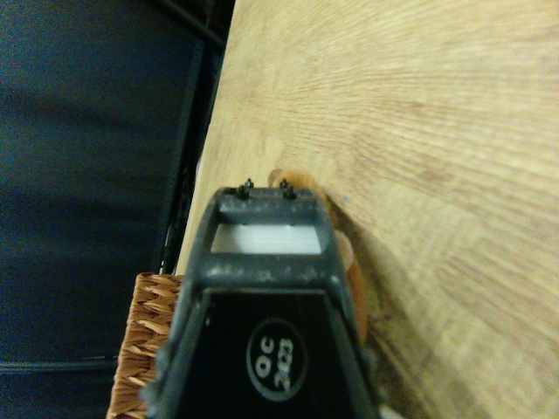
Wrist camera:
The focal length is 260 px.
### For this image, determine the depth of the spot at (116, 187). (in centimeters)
Approximately 53.2 centimeters

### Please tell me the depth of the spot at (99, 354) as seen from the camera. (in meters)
Approximately 0.585 meters

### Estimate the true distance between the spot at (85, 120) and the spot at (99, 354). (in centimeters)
Approximately 53.4 centimeters

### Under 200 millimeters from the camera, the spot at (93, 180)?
No

